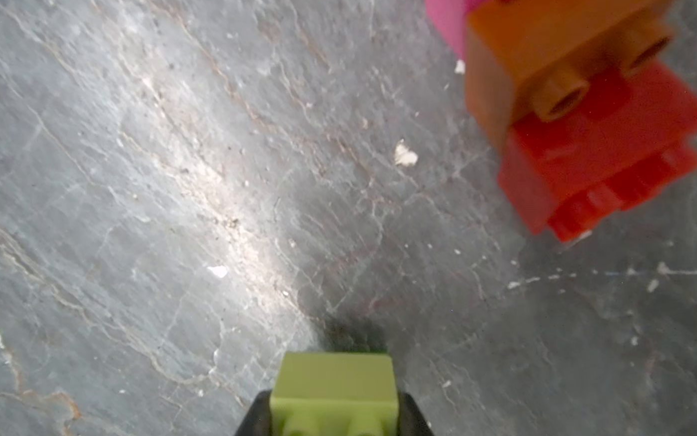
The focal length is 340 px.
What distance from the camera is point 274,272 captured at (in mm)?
115

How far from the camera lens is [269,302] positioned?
119 millimetres

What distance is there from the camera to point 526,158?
0.077m

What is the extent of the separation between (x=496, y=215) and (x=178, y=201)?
103 mm

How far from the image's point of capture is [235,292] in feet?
0.385

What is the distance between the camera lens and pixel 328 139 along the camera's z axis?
0.334ft

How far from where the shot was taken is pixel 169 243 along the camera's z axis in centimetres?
11.2

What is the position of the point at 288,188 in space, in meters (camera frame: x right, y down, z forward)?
(-0.019, -0.009, 0.106)

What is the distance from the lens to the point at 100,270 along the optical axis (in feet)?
0.376

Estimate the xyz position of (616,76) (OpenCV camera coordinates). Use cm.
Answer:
(5.7, -2.8, 7.3)

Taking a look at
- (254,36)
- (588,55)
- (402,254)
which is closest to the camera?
(588,55)

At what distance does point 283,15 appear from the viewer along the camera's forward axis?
92 millimetres

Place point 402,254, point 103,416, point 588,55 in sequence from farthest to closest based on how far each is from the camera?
point 103,416 > point 402,254 > point 588,55

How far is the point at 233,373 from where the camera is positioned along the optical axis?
0.419 ft

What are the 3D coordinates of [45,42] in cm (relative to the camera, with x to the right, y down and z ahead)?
(-8.6, -4.7, 9.3)

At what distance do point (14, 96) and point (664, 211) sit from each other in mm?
203

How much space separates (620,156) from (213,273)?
0.380ft

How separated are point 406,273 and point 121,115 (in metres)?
0.101

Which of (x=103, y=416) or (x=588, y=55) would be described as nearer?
(x=588, y=55)

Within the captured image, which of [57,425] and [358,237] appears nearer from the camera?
[358,237]

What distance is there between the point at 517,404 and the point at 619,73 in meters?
0.114

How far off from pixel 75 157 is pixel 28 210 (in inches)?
1.01

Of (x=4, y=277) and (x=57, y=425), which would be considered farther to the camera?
(x=57, y=425)
